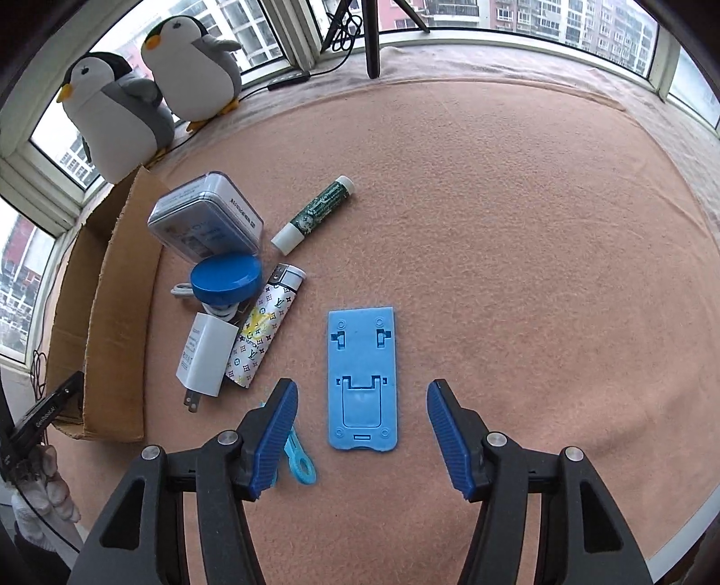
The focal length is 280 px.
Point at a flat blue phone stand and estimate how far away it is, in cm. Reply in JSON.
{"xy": [362, 378], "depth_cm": 14.4}
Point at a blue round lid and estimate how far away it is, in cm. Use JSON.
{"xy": [226, 279], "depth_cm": 15.9}
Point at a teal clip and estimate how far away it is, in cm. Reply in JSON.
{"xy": [299, 464], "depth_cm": 12.7}
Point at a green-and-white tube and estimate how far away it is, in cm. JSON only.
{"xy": [315, 212], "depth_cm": 17.8}
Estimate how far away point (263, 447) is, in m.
0.07
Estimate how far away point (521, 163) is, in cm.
17.6
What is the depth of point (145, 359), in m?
0.19
